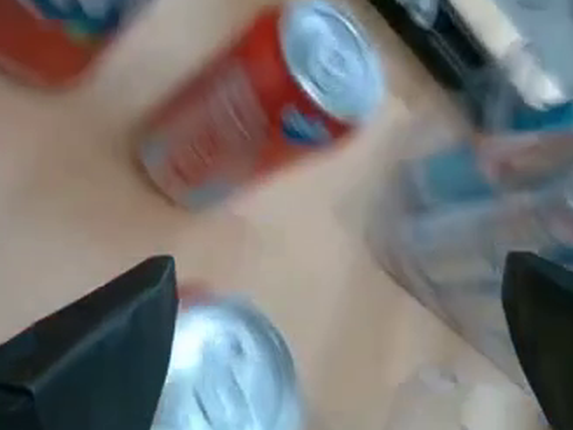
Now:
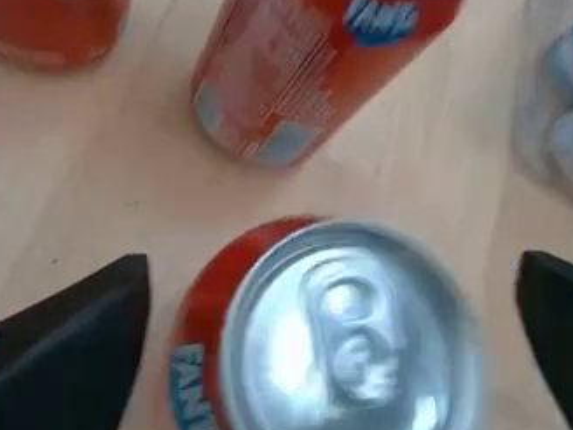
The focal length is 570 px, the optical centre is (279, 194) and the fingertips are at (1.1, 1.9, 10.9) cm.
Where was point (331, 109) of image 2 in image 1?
[249, 177]
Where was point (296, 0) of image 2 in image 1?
[247, 96]
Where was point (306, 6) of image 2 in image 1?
[254, 102]
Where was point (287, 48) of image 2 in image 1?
[232, 125]
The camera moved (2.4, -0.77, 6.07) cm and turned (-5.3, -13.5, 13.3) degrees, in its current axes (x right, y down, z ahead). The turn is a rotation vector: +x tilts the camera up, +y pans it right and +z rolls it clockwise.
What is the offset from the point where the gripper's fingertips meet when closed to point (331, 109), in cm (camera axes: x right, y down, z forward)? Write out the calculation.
Match in image 1: (249, 177)
Lens distortion: small
Corrected for the turn = (249, 177) rotated by (5.3, 13.5, -13.3) degrees = (374, 115)
Shift in x = 374 - 331 = 43 px
Pixels from centre = 374 - 279 = 95 px
Depth = (focal length × move right - pixels from centre × move ahead) / shift = (570 × 2.4 - 95 × 6.07) / 43 = (1368 - 576.65) / 43 = 791.35 / 43 = 18.4 cm
Right of the camera = (x - centre x) × depth / focal length = (331 - 279) × 18.4 / 570 = 1.7 cm
Down from the camera = (y - centre y) × depth / focal length = (109 - 194) × 18.4 / 570 = -2.7 cm
Offset = (right, down, depth) - fingertips = (1.7, -2.7, 18.4) - (1.1, 1.9, 10.9) = (0.6, -4.6, 7.5) cm
If I closed now, would that point be between the fingertips? no
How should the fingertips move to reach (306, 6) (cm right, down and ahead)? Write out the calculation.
Match in image 1: (254, 102)
Lens distortion: small
Corrected for the turn = (254, 102) rotated by (5.3, 13.5, -13.3) degrees = (362, 38)
Shift in x = 362 - 306 = 56 px
Pixels from centre = 362 - 279 = 83 px
Depth = (focal length × move right - pixels from centre × move ahead) / shift = (570 × 2.4 - 83 × 6.07) / 56 = (1368 - 503.81) / 56 = 864.19 / 56 = 15.4 cm
Right of the camera = (x - centre x) × depth / focal length = (306 - 279) × 15.4 / 570 = 0.7 cm
Down from the camera = (y - centre y) × depth / focal length = (6 - 194) × 15.4 / 570 = -5.1 cm
Offset = (right, down, depth) - fingertips = (0.7, -5.1, 15.4) - (1.1, 1.9, 10.9) = (-0.4, -7.0, 4.5) cm
If I closed now, would that point be between the fingertips? no
